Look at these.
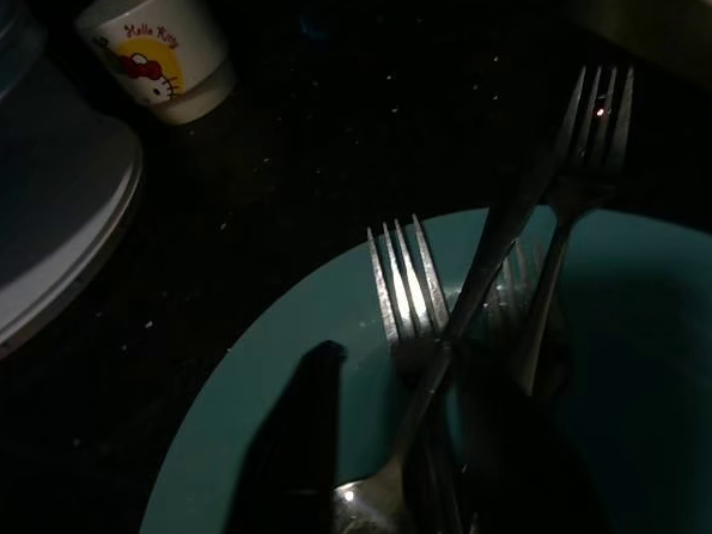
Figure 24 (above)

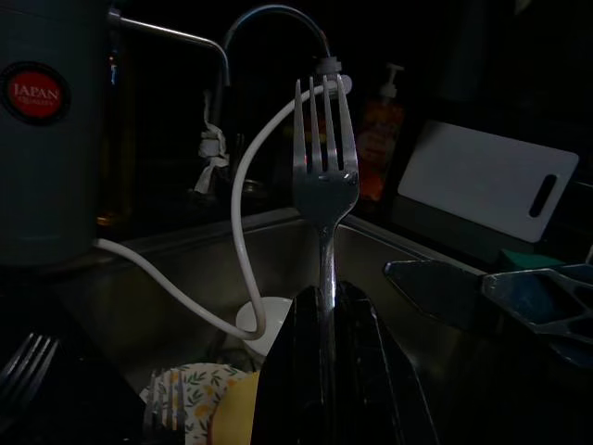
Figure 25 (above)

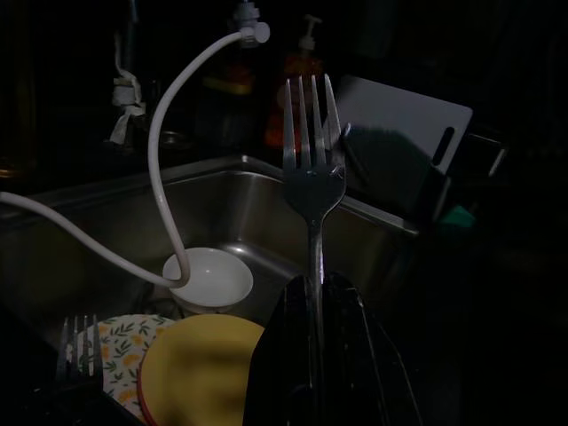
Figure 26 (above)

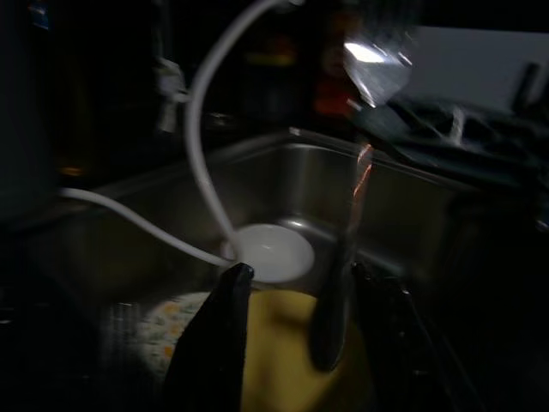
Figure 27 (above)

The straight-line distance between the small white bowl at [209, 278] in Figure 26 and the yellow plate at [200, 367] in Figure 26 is 173mm.
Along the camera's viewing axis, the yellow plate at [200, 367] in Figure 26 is 448mm out.
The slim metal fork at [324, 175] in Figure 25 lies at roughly 125mm from the camera.
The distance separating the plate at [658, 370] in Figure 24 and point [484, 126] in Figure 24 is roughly 138mm.
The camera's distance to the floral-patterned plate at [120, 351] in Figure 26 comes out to 449mm.
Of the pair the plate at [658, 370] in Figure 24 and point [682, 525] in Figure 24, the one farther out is the plate at [658, 370] in Figure 24.
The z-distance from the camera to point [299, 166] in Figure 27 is 652mm.
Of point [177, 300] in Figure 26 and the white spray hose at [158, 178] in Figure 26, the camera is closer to the white spray hose at [158, 178] in Figure 26.
